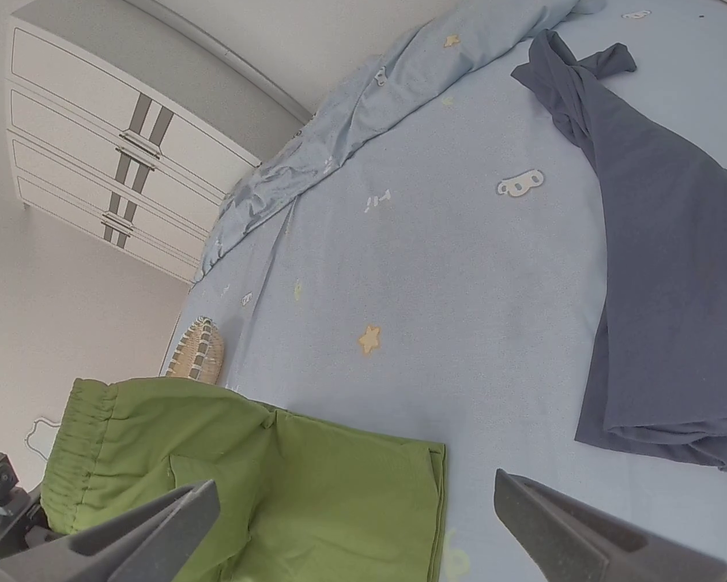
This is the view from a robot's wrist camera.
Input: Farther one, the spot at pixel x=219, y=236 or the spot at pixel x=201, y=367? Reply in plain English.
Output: When the spot at pixel x=219, y=236 and the spot at pixel x=201, y=367 are compared by camera distance, the farther is the spot at pixel x=219, y=236.
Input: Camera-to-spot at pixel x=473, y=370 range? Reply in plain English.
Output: The depth of the spot at pixel x=473, y=370 is 236 mm.
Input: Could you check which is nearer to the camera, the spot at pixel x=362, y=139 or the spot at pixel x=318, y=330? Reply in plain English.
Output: Of the spot at pixel x=362, y=139 and the spot at pixel x=318, y=330, nearest the camera position is the spot at pixel x=318, y=330.
